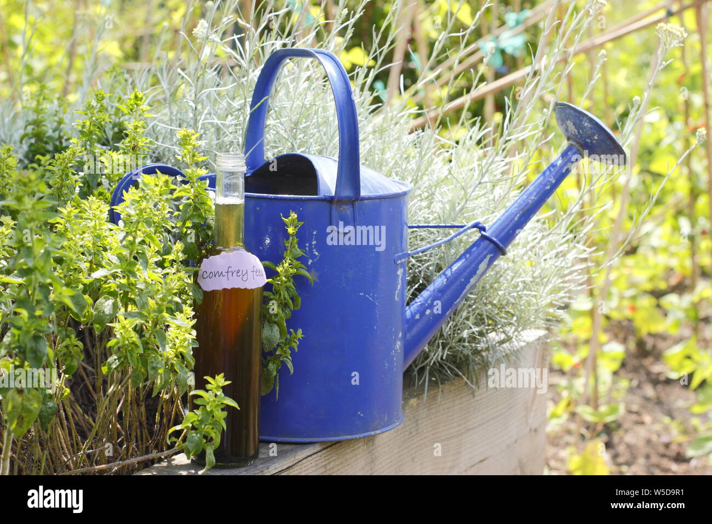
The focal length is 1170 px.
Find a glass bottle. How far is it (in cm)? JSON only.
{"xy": [232, 326], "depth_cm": 105.4}
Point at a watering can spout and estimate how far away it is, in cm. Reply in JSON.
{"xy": [505, 226], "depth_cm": 125.9}
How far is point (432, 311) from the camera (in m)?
1.233
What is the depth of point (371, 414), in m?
1.157
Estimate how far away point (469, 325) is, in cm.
135.1
